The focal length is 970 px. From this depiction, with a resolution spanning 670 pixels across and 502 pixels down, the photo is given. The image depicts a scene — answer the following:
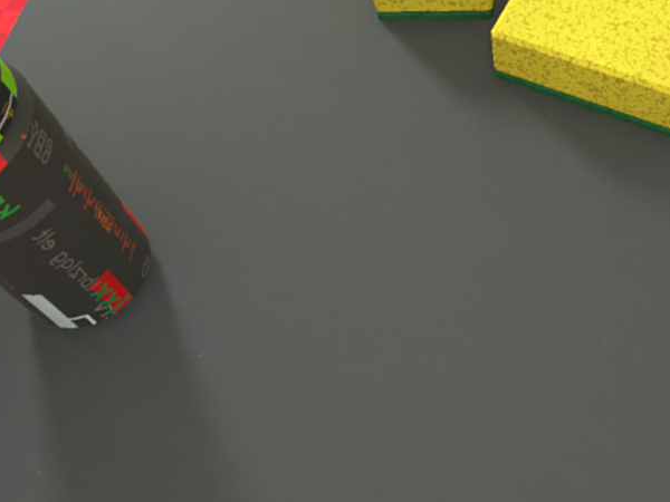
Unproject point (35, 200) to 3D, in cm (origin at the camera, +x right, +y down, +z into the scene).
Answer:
(-10.8, -1.8, 35.8)

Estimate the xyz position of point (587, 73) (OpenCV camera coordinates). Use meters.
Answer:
(0.111, -0.078, 0.416)

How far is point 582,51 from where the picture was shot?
0.415 m

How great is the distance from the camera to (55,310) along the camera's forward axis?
41.9 centimetres

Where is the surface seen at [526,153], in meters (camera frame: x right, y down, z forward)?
(0.087, -0.045, 0.437)

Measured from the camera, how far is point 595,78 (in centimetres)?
41.7

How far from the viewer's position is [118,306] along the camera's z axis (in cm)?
43.3

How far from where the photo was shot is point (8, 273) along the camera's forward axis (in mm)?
387

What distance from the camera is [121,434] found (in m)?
0.415

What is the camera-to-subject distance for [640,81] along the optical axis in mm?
404

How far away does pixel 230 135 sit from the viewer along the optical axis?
474 millimetres

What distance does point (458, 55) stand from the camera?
47.0 centimetres
